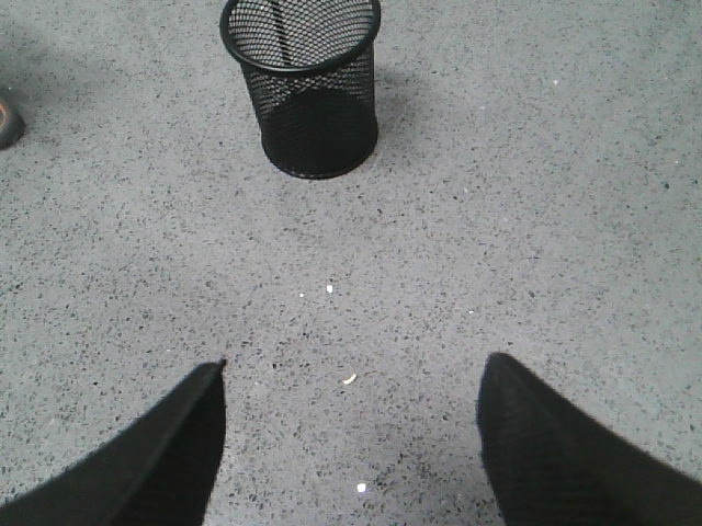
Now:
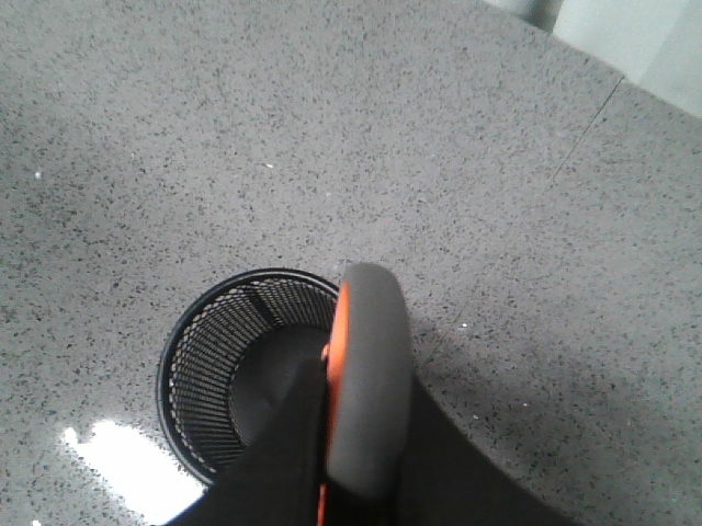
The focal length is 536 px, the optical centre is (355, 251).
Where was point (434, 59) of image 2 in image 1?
out of view
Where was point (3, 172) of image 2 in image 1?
[51, 48]
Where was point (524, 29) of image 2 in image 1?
out of view
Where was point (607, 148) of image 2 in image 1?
out of view
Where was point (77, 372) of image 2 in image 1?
[138, 152]
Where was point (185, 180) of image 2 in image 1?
[198, 27]
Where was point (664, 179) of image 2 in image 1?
out of view
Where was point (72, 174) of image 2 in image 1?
[107, 39]
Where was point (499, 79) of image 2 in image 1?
out of view
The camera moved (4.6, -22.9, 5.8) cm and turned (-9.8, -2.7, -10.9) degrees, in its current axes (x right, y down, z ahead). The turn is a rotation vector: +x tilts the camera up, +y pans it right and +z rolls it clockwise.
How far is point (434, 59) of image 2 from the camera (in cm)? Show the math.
Match in image 1: out of view, so can't triangulate
Estimated depth ~ 38.0 cm
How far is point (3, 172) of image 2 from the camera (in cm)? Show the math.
Match in image 1: (51, 48)
Lens distortion: small
Corrected for the turn = (51, 48) rotated by (9.8, 2.7, 10.9) degrees = (112, -116)
Parallax in y = -116 - 172 = -288 px
Pixels from centre = -116 - 251 = -367 px
Depth = (focal length * move down - pixels from centre * move ahead) / parallax = (536 * (-22.9) - (-367) * 5.8) / (-288) = (-12274.4 - (-2128.6)) / (-288) = -10145.8 / (-288) = 35.2 cm
